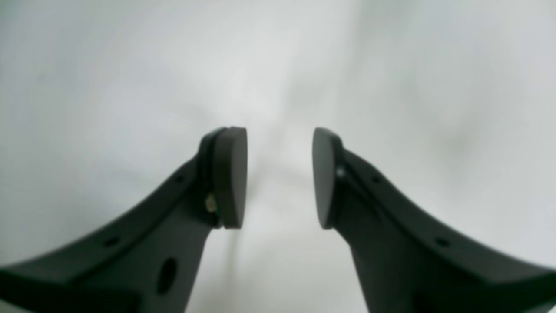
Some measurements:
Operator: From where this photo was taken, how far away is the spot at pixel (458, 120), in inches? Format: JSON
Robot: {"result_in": 8.1}
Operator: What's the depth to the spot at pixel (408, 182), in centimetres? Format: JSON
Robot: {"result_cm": 20.7}
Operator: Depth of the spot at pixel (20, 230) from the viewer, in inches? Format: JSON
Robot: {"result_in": 10.4}
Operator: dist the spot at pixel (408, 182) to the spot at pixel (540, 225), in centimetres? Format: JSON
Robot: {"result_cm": 10.5}
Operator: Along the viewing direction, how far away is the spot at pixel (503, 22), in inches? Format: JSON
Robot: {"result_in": 8.2}
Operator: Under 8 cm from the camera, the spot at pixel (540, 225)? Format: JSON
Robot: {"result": false}
